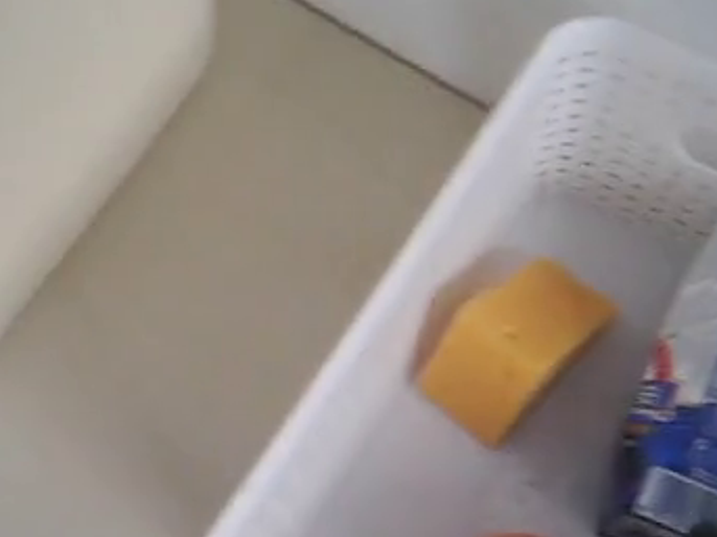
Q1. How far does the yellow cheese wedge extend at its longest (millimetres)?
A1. The maximum extent of the yellow cheese wedge is roughly 66 millimeters.

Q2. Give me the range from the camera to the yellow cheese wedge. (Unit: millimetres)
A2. The camera's distance to the yellow cheese wedge comes out to 313 millimeters.

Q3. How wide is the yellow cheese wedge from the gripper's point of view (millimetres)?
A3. The yellow cheese wedge is approximately 35 millimeters in width.

